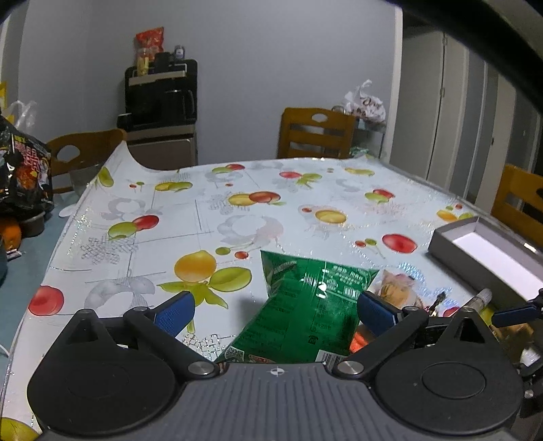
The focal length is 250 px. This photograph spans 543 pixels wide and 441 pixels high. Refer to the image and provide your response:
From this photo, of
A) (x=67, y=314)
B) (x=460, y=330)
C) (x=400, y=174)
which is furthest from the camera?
(x=400, y=174)

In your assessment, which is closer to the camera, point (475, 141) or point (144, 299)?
point (144, 299)

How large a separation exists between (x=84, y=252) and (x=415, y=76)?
9.837 ft

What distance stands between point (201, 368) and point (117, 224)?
412 millimetres

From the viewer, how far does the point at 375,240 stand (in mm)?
376

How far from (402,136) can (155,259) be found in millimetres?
2892

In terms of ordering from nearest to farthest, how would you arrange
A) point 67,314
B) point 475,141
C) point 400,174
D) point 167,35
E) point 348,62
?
point 67,314 < point 400,174 < point 167,35 < point 348,62 < point 475,141

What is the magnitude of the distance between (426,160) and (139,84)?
2599 millimetres

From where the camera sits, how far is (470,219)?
0.383m

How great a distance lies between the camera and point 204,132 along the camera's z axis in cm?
135.3

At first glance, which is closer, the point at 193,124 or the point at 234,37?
the point at 193,124

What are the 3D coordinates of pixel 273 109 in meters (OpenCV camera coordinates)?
(-0.029, -0.729, 1.395)

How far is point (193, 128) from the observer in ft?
3.350

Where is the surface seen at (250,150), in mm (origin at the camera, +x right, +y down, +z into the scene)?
(-165, -496, 1496)

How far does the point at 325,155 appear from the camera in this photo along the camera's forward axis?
145.4 cm

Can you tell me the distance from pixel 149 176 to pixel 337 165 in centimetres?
53.6

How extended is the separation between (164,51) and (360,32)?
48.63 inches

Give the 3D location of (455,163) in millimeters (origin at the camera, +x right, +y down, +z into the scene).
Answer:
(1743, -676, 1979)

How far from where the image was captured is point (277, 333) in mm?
156

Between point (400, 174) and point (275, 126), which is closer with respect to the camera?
point (400, 174)

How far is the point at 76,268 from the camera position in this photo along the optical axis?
26.3 cm

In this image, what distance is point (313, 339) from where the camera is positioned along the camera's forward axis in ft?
0.493

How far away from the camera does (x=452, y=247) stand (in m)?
0.299
